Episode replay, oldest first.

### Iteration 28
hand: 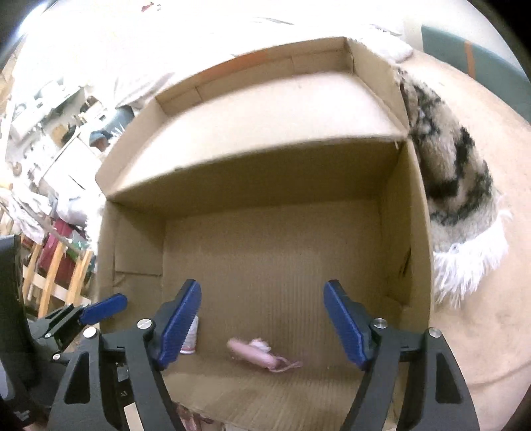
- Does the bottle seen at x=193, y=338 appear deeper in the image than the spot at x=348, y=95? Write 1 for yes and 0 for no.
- 1
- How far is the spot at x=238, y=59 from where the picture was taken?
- 18.9 cm
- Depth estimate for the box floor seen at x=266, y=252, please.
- 20.6 cm

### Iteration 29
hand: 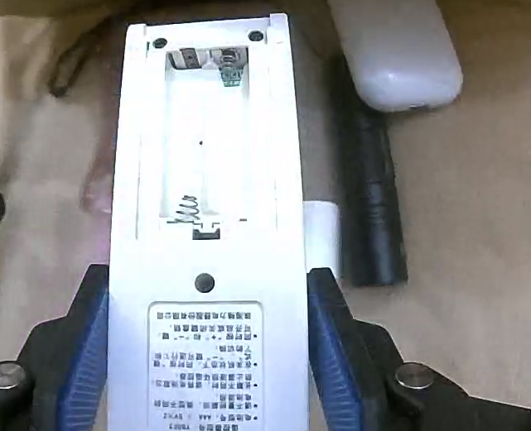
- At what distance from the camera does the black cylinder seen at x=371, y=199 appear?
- 17.0 cm
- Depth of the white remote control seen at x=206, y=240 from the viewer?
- 10.8 cm

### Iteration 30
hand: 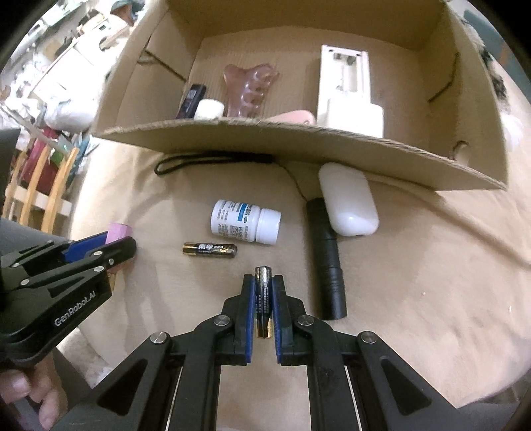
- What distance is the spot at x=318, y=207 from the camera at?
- 14.7 cm
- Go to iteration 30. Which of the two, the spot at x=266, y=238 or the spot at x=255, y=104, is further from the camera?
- The spot at x=255, y=104
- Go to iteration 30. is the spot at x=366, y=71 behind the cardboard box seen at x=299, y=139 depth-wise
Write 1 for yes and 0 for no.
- 1
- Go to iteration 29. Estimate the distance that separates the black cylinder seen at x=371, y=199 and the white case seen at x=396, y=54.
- 4.9 cm
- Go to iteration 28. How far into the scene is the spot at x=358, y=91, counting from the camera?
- 12.7 cm
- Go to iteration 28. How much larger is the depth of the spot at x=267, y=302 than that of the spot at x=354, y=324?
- 12.5 cm
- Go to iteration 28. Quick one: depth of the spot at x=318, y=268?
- 18.6 cm
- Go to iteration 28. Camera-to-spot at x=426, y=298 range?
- 7.4 cm
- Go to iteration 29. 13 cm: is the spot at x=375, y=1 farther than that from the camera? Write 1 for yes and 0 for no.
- 1
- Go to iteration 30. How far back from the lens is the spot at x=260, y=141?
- 11.7 cm
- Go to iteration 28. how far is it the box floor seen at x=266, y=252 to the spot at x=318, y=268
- 5.6 cm
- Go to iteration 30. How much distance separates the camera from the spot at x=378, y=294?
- 13.2 cm
